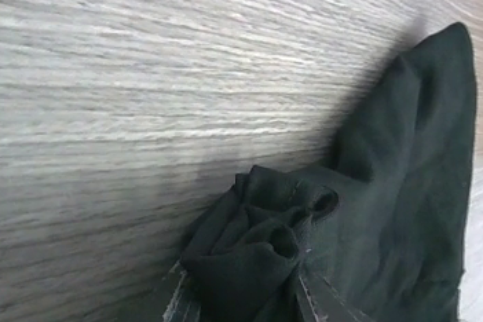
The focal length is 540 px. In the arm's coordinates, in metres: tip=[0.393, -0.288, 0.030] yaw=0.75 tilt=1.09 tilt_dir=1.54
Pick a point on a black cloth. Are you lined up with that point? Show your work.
Black cloth: at (372, 215)
Where the gripper would land if it went straight down: (205, 260)
Gap right in the image: about 0.086 m
Gap up in the image: about 0.000 m
Image right, in the arm's axes = (cos(yaw), sin(yaw)) = (cos(0.75), sin(0.75)) = (0.732, 0.682)
Image up, in the arm's axes = (-sin(yaw), cos(yaw)) = (-0.682, 0.732)
Move = gap right * image right + gap up * image up = 0.086 * (0.732, 0.682) + 0.000 * (-0.682, 0.732) = (0.063, 0.059) m
Target = tip + move = (0.393, -0.288) + (0.063, 0.059) = (0.456, -0.229) m
Length of the move = sqrt(0.063^2 + 0.059^2) = 0.086 m
Lined up (within 0.02 m)? 0.086 >= 0.02, so no
